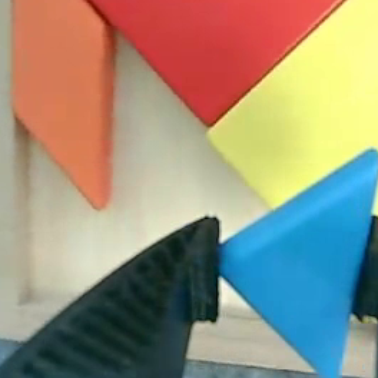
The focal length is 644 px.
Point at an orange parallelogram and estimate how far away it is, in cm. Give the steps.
Pixel: (66, 80)
Edges: (12, 67), (113, 67)
Apparent size = 113 - 12 = 101 px
Real size ~ 2.7 cm
Distance from the camera = focal length * real size / apparent size = 644 * 2.7 / 101 = 17.2 cm
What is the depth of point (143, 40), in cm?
16.3
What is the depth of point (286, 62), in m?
0.158
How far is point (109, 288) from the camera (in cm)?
10.0
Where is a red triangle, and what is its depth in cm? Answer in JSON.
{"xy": [223, 5], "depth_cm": 15.9}
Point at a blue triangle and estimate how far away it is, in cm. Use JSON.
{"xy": [308, 238], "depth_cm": 11.3}
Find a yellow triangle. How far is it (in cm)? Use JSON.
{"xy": [329, 125], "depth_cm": 15.8}
